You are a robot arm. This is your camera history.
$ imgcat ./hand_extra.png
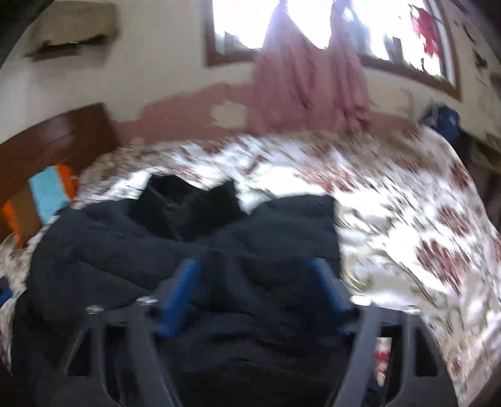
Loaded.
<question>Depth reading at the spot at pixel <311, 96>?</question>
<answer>34.0 inches</answer>
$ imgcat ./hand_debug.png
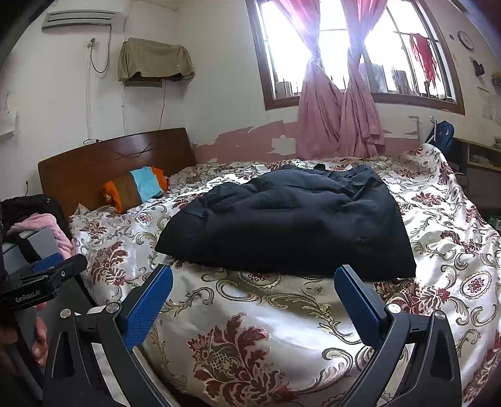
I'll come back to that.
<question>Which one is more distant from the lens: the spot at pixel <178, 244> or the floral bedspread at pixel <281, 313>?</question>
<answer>the spot at pixel <178, 244></answer>
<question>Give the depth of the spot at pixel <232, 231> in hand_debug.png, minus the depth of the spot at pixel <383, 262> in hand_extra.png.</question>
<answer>6.3 inches</answer>
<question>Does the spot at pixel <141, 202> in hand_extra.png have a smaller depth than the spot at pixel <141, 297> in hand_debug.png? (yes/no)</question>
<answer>no</answer>
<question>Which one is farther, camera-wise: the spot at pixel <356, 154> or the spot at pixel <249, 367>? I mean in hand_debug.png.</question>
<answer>the spot at pixel <356, 154></answer>
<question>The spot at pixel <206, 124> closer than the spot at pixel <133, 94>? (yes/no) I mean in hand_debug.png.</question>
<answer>no</answer>
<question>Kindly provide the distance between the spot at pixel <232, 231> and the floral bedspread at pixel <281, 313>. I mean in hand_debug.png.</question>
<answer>6.6 inches</answer>
